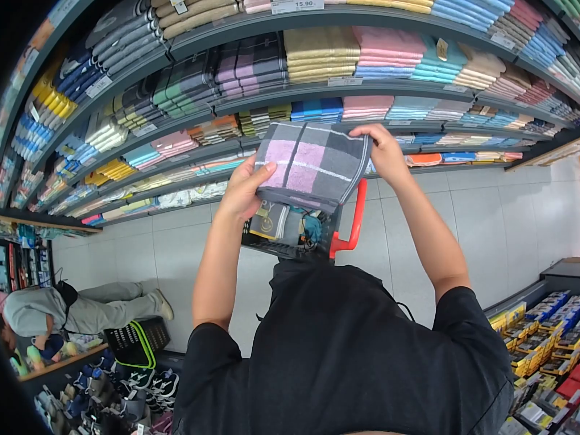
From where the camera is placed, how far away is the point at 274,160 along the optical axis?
363 millimetres

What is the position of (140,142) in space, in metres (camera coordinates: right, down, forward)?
(-0.621, -0.301, 0.726)

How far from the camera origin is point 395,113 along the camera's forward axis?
30.28 inches

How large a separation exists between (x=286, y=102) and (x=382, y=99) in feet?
1.16

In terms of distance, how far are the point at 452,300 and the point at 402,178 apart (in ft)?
0.76

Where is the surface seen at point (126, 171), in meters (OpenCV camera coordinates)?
(-0.878, -0.245, 0.925)

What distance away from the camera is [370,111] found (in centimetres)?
75.7

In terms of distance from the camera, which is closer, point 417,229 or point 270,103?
point 417,229

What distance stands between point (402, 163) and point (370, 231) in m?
1.19

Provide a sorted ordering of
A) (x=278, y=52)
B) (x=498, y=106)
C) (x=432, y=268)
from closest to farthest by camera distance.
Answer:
(x=432, y=268)
(x=278, y=52)
(x=498, y=106)

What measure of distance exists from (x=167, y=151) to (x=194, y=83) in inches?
20.43

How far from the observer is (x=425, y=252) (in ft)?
1.20

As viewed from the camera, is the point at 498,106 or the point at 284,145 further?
the point at 498,106

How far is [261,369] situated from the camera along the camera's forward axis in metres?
0.22

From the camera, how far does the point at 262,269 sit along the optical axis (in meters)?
1.61

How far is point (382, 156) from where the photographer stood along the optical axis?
359 millimetres

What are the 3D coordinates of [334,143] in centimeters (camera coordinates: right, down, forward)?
(7.6, -12.9, 37.0)

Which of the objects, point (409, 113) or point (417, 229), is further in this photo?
point (409, 113)

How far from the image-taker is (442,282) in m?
0.35

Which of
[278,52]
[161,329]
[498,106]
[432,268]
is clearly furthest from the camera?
[161,329]

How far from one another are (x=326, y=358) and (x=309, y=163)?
11.27 inches

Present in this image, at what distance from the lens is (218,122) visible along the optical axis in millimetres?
749

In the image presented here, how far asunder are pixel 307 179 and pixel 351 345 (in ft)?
0.84
